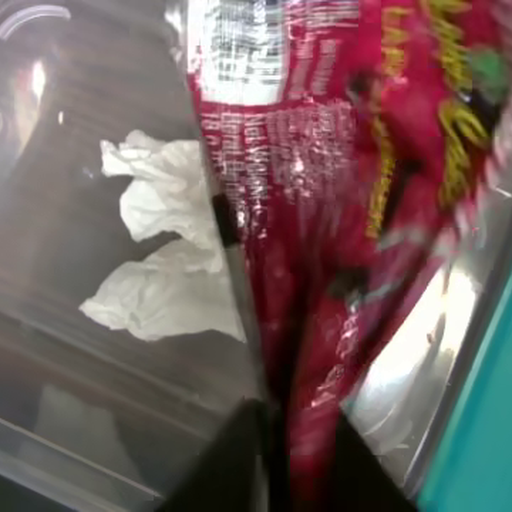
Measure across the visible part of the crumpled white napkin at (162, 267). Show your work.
Real size ≈ 9.0 cm
Opposite edges: (162, 141), (162, 337)
Size in the image = 337 − 141 = 196 px
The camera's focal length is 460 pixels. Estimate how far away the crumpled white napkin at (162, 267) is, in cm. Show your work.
Distance = focal length × real size ÷ size in the image = 460 × 9.0 ÷ 196 = 21.1 cm
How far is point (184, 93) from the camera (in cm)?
24.0
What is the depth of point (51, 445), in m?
0.22
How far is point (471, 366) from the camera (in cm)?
22.2
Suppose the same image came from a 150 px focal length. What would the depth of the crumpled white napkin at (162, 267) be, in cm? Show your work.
Distance = focal length × real size ÷ size in the image = 150 × 9.0 ÷ 196 = 6.9 cm
